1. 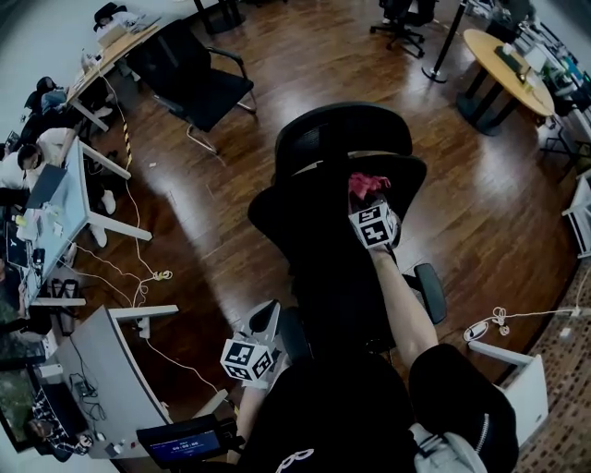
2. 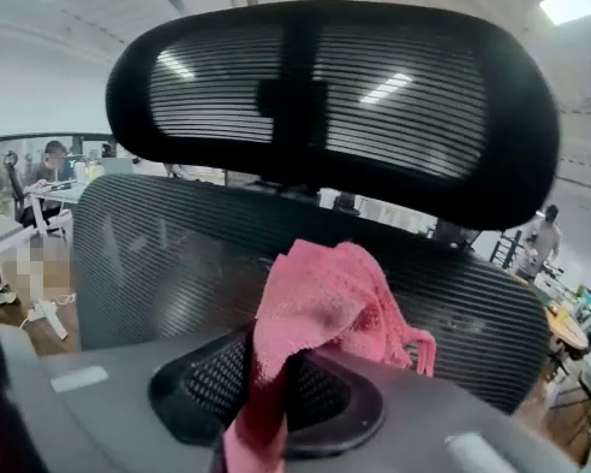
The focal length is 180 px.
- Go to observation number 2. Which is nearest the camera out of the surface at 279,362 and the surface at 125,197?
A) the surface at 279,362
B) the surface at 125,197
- A) the surface at 279,362
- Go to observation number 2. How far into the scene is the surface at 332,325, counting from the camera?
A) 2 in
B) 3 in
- B) 3 in
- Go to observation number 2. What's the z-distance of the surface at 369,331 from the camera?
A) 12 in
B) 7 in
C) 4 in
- C) 4 in
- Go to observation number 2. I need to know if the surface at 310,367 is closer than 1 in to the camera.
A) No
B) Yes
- A) No
